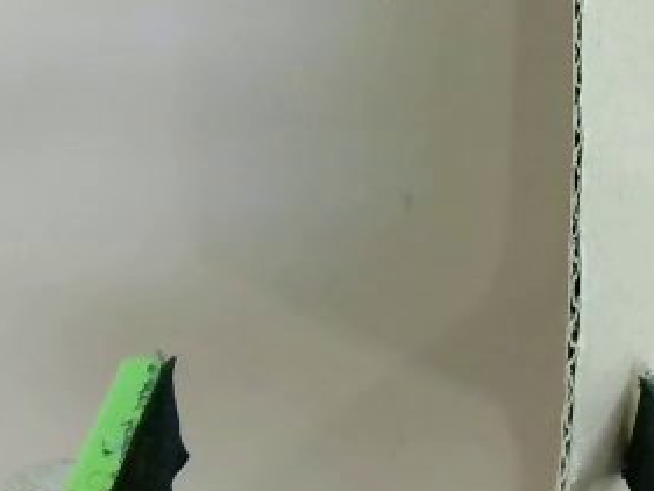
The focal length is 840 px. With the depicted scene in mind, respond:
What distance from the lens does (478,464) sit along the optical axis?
0.327 meters

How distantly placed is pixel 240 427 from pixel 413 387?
0.221 feet

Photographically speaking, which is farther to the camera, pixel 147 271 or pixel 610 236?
pixel 147 271

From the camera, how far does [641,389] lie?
0.470 ft

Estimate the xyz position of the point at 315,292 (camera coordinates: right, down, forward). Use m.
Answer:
(-0.004, 0.017, 0.313)

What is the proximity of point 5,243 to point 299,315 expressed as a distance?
0.113m

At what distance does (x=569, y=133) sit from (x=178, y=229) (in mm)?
153

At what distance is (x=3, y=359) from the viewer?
30.6 centimetres

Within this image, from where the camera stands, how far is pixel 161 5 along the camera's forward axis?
29.7 centimetres

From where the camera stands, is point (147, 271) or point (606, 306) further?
point (147, 271)

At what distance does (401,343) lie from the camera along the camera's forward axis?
12.54 inches

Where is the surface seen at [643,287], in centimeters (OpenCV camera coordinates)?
(5.8, 0.8, 14.8)

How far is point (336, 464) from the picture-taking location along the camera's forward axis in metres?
0.321

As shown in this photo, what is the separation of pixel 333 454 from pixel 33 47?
19.1 centimetres

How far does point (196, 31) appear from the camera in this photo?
29.9 cm

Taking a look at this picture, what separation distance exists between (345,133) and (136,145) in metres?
0.077

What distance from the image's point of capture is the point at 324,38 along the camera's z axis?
30.3 cm

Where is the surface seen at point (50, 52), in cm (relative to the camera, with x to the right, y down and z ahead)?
(-10.3, -7.0, 29.5)

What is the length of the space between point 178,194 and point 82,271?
0.046 meters

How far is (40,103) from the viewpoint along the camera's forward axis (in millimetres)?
297
